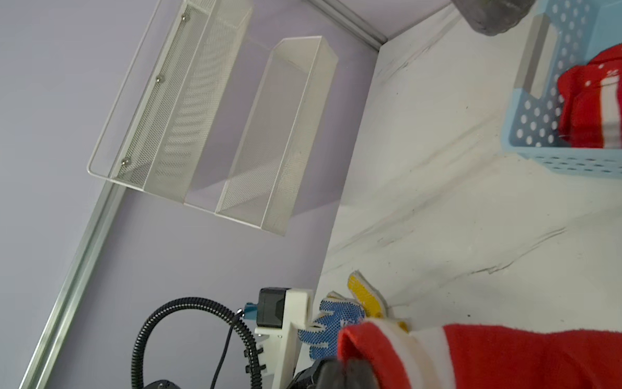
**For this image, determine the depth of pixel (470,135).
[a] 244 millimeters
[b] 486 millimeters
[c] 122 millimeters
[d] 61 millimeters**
[b] 486 millimeters

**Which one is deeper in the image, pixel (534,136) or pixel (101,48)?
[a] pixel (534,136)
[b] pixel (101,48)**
[b] pixel (101,48)

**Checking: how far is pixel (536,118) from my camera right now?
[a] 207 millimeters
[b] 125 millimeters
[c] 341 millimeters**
[c] 341 millimeters

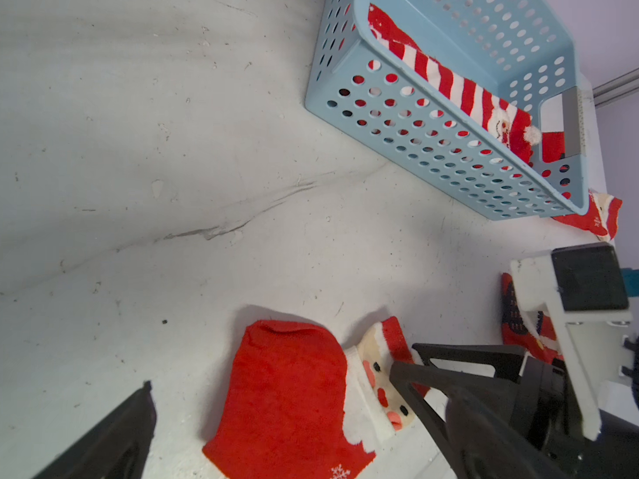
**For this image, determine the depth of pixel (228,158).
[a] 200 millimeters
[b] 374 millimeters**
[a] 200 millimeters

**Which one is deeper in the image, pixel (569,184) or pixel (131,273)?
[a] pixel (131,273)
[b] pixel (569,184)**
[b] pixel (569,184)

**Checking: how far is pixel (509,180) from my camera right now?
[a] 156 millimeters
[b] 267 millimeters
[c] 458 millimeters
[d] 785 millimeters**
[b] 267 millimeters

